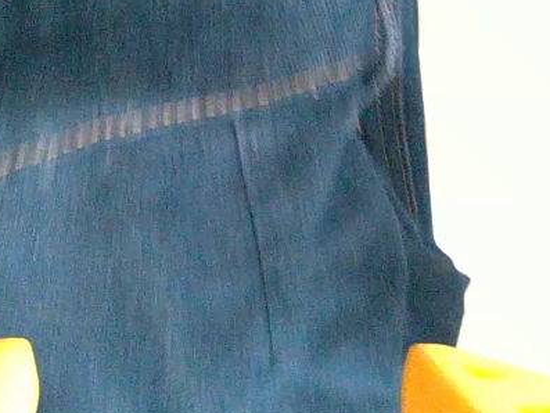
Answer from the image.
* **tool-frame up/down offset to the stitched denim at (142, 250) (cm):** 2.5 down
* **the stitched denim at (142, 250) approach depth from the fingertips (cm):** 7.2
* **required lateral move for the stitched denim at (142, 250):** left
